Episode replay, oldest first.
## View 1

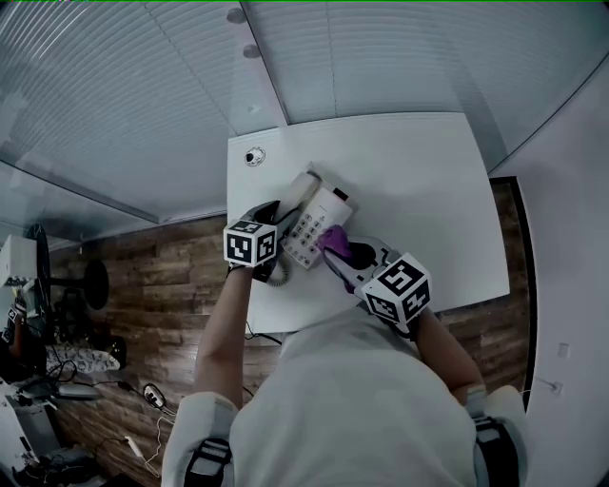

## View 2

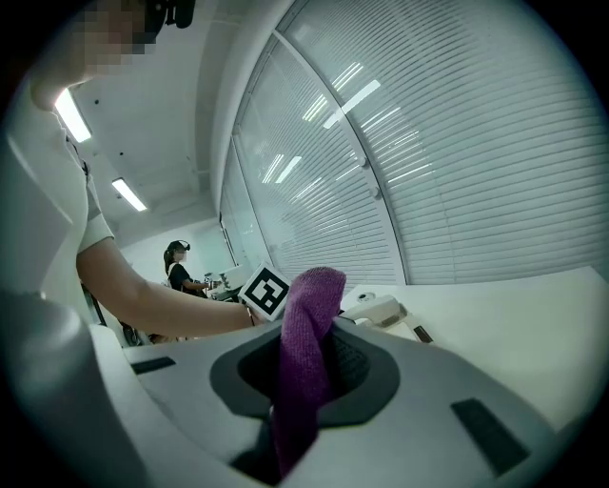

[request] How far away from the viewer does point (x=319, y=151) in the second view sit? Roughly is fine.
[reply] 554 millimeters
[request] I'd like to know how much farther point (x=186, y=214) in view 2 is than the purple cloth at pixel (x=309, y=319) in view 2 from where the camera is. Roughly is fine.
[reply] 3341 millimeters
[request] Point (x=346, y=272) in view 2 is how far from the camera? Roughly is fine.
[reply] 659 millimeters
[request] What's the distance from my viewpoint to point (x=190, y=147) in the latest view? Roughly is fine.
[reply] 2056 millimeters
